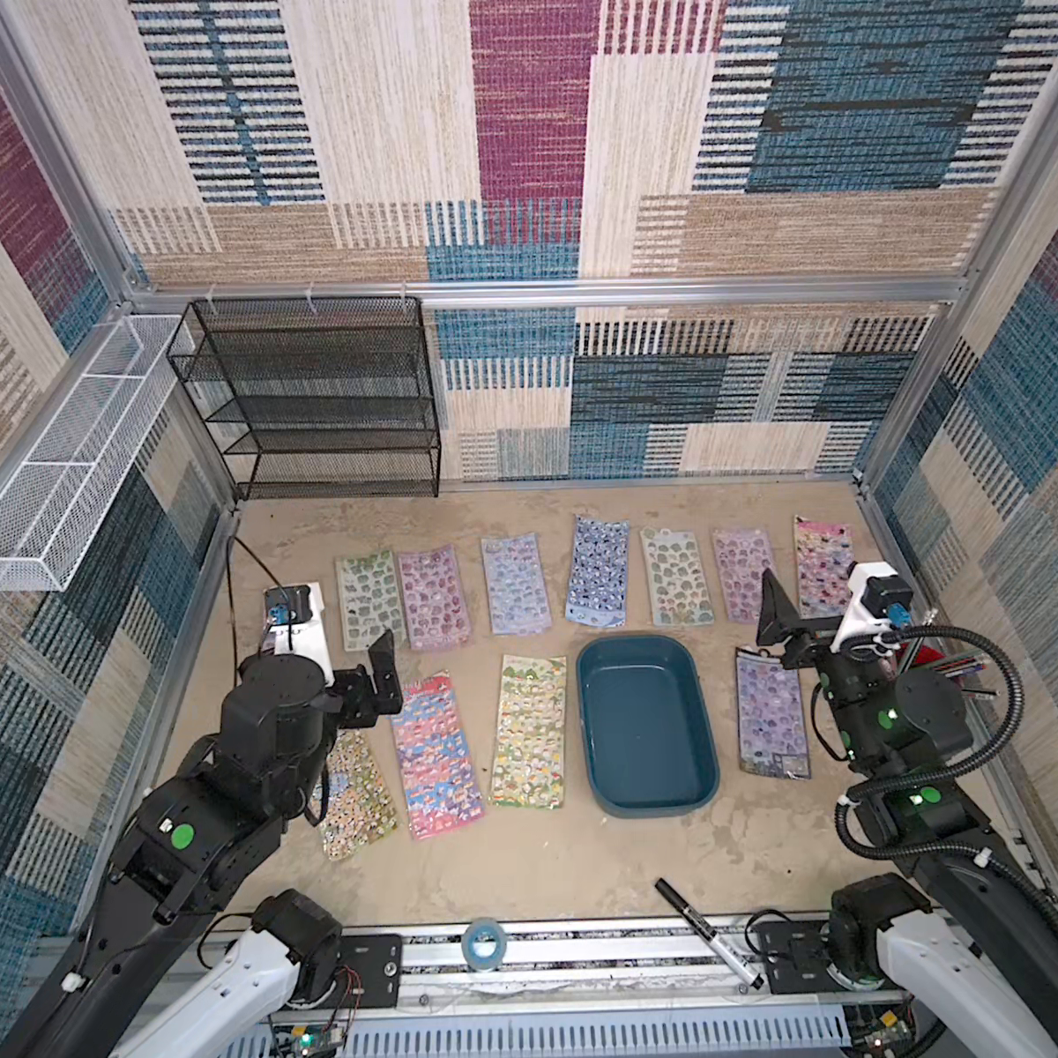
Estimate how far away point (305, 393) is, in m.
1.115
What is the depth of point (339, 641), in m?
1.015
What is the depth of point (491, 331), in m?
1.031
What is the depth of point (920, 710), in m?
0.542
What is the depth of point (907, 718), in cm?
53.8
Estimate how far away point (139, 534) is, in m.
0.991
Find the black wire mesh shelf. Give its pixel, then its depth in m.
(299, 395), 1.120 m
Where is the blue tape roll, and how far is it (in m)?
(483, 942), 0.780 m
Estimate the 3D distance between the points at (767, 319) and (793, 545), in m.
0.369
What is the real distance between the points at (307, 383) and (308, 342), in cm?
7.6
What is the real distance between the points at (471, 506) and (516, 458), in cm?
12.4
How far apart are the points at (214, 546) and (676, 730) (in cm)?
86.5
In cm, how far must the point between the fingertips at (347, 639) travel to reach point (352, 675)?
11.1
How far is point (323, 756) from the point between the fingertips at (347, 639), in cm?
16.5
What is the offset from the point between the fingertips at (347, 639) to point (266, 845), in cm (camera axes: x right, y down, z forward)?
-0.1, 11.8, -21.4
